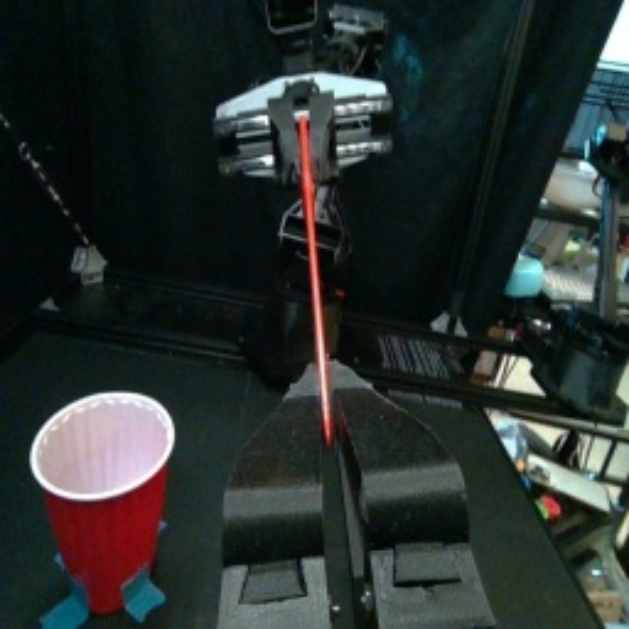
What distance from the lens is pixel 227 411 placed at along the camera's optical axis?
1.760ft

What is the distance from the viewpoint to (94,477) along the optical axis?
352mm

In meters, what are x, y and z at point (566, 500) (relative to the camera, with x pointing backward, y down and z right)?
(-0.658, 0.237, 0.432)

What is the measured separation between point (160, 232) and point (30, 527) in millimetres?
506

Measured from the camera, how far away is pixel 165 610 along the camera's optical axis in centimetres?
32.9

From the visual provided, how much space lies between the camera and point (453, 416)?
617mm

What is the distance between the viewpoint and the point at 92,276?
75.5cm

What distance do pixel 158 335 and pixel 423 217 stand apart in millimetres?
482

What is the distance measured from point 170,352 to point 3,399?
0.702 feet

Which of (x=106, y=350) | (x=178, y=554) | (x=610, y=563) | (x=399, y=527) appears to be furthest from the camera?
(x=610, y=563)

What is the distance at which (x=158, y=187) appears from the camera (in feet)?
2.482

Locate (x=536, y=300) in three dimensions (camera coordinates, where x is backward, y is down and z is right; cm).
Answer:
(-69.8, -2.2, 40.3)

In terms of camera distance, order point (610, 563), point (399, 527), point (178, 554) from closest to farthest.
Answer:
point (399, 527) < point (178, 554) < point (610, 563)

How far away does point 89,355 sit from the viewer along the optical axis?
57.7 cm

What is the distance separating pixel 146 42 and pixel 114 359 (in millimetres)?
428

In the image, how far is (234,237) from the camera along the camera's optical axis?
2.557 feet

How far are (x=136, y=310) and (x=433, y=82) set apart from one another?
597 millimetres

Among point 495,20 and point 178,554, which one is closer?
point 178,554

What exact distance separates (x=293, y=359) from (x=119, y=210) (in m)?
0.458

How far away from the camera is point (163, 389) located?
55.0cm

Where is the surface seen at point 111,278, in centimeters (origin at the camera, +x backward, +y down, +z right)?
(-77.2, -5.8, -41.1)

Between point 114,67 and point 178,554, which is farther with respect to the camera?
point 114,67

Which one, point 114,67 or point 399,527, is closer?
point 399,527
